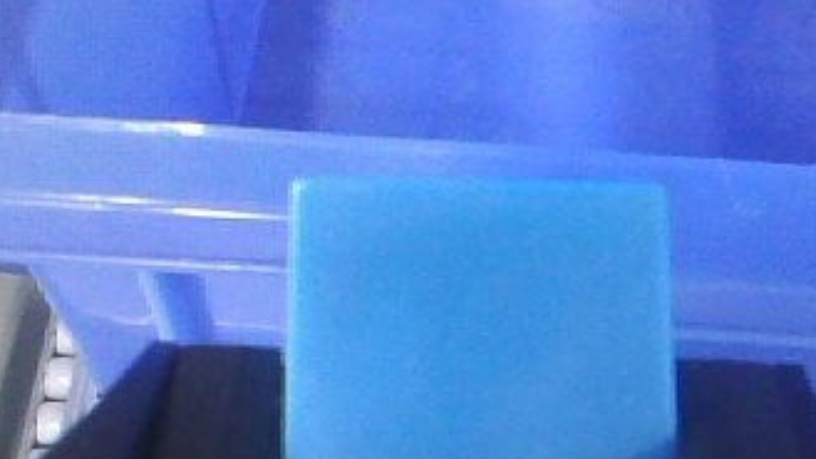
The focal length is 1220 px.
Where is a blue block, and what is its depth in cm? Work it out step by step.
Position in the image: (482, 423)
Edges: (288, 378), (673, 378)
Size in pixels = 673 - 288 = 385 px
Physical size ~ 3.3 cm
Depth = focal length * physical size / size in pixels = 1220 * 3.3 / 385 = 10.5 cm
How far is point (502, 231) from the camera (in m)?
0.10
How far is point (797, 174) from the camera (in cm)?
18.3
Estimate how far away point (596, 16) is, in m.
0.42
